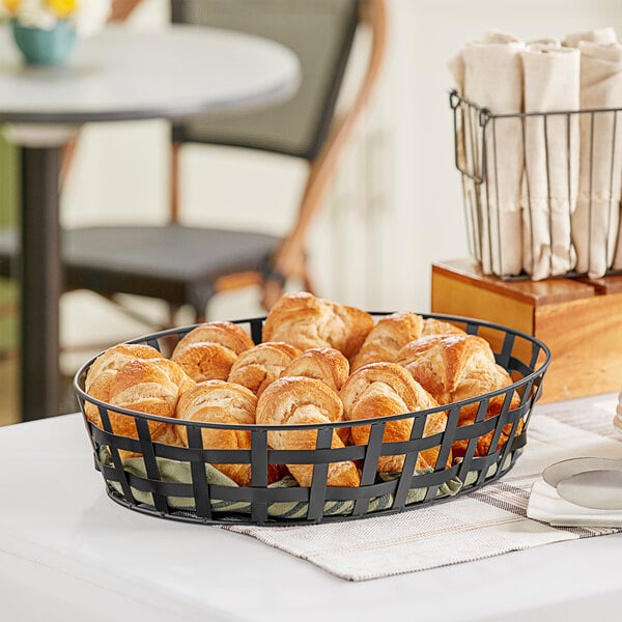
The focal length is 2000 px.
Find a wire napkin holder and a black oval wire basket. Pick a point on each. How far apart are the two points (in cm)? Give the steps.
Wire napkin holder: at (540, 189), depth ≈ 175.5 cm
Black oval wire basket: at (314, 504), depth ≈ 142.1 cm
Difference in the image plane ≈ 31.5 cm
Depth difference = 175.5 - 142.1 = 33.4 cm
Total distance = √(difference in the image plane² + depth difference²) = √(31.5² + 33.4²) = 45.9 cm
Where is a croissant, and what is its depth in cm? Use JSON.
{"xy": [459, 377], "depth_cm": 151.1}
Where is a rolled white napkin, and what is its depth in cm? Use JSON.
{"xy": [501, 146], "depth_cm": 175.1}
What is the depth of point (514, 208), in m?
1.770
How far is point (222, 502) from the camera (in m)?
1.424
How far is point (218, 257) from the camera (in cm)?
339.6
